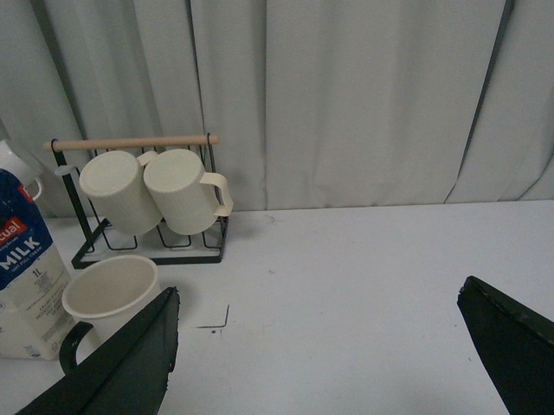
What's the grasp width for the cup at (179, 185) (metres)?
The cup at (179, 185): about 0.09 metres.

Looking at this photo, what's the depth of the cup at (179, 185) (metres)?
0.42 metres from the camera.

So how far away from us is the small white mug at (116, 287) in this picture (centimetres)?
It's roughly 40 centimetres from the lens.

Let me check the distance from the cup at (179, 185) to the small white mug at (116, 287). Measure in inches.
Approximately 6 inches.

